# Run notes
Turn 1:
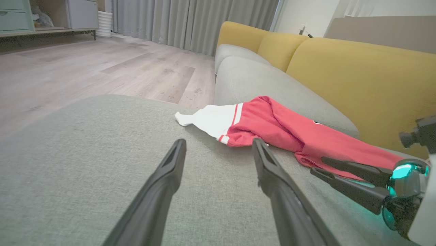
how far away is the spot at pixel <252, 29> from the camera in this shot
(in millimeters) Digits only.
2468
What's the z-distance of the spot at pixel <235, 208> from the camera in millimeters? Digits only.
180
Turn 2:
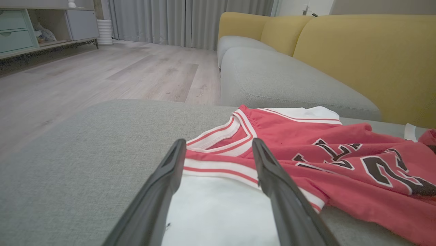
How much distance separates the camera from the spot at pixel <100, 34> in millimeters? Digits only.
2373
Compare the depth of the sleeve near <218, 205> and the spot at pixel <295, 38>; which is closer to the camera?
sleeve near <218, 205>
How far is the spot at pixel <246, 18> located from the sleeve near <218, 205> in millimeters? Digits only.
2826
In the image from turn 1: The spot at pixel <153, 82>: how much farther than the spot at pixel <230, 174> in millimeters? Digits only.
1223
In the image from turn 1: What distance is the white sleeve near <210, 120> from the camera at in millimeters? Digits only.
306
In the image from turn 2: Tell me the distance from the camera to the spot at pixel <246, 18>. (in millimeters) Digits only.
2379
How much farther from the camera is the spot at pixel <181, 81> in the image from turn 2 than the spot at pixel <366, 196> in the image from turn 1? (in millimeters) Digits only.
1383
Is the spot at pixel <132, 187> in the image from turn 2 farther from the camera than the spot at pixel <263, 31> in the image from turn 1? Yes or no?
No.
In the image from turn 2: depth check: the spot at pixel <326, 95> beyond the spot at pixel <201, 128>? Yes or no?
Yes.
